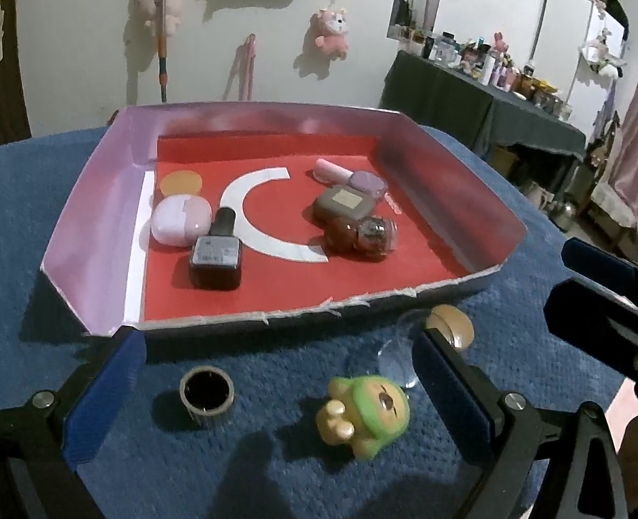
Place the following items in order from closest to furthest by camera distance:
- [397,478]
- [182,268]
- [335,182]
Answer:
[397,478] < [182,268] < [335,182]

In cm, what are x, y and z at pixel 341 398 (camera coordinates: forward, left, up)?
(14.7, -1.2, -6.7)

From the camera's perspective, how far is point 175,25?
0.92m

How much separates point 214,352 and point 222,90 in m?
1.43

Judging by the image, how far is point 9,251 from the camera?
7.08 inches

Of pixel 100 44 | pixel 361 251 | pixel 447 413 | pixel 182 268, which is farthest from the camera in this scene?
pixel 100 44

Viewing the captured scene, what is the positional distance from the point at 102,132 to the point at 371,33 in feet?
4.84

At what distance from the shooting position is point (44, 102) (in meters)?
0.94

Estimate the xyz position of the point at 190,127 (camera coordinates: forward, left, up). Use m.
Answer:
(0.293, 0.129, 0.134)

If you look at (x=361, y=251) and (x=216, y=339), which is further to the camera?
(x=361, y=251)

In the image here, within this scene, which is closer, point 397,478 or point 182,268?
point 397,478

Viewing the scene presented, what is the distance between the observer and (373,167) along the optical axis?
0.37 meters

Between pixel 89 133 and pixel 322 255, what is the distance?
36.3 cm

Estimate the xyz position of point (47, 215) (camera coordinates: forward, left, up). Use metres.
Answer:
(0.219, 0.247, 0.037)

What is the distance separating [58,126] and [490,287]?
1.69m

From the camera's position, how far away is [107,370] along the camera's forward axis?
0.08 m

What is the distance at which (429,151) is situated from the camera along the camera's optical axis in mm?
323

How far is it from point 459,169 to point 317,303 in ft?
0.63

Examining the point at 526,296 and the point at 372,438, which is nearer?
the point at 372,438

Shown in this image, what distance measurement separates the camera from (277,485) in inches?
5.28

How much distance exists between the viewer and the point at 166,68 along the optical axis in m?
1.11

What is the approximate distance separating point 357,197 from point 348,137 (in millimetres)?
108

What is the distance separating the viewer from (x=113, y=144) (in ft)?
0.75
